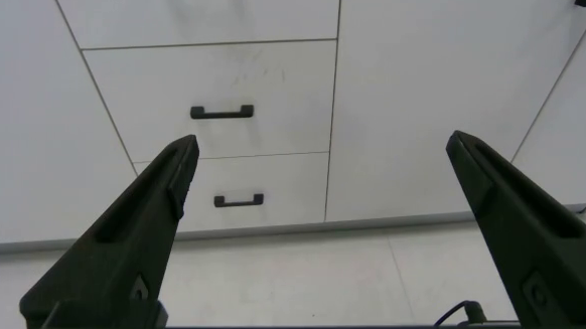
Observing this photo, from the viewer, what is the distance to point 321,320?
2.348ft

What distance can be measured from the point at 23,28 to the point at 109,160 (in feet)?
0.766

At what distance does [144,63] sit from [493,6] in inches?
20.70

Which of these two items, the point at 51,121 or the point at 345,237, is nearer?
the point at 51,121

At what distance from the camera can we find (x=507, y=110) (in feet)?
1.953

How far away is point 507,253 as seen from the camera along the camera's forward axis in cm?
9.2

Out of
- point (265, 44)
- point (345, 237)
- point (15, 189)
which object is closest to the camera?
point (265, 44)

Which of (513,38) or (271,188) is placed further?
(271,188)

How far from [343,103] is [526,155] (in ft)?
1.411

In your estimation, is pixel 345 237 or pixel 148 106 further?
pixel 345 237

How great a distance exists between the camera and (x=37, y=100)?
52.3 centimetres

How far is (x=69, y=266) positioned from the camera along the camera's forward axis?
74 mm

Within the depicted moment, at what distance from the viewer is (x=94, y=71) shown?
19.66 inches

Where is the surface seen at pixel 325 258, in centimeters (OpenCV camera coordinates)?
(8.1, 23.2, 81.5)

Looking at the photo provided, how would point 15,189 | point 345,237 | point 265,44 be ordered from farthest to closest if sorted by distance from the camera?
point 345,237 > point 15,189 > point 265,44

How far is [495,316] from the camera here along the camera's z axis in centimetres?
71.0

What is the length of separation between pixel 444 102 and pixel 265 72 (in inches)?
12.60

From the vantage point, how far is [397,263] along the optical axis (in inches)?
31.63

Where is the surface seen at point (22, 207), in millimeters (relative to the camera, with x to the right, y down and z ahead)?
(-534, 86, 657)

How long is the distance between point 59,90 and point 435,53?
0.591 meters

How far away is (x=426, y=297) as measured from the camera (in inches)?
29.37

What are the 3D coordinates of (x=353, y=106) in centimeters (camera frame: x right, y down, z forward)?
(10.5, -10.2, 56.8)

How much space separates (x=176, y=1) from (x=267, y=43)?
13.3cm
